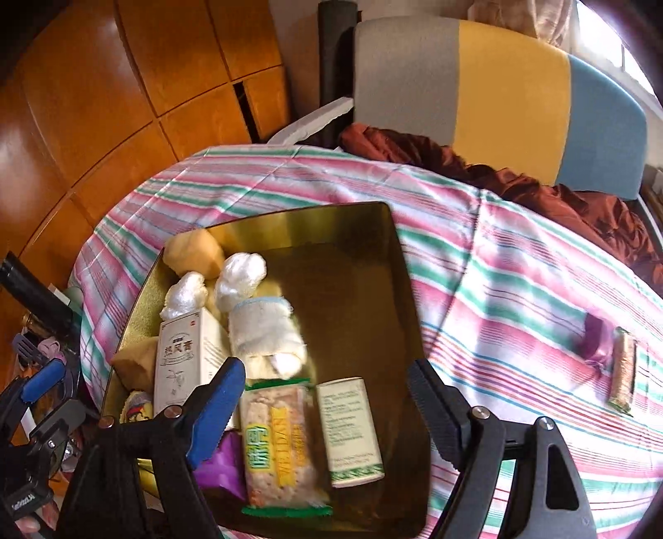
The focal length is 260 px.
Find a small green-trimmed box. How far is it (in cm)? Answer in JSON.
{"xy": [352, 431], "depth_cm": 14.1}
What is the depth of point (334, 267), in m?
0.267
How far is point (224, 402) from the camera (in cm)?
8.9
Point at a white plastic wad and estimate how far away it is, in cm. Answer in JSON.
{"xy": [240, 276], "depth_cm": 24.1}
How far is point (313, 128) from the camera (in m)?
0.639
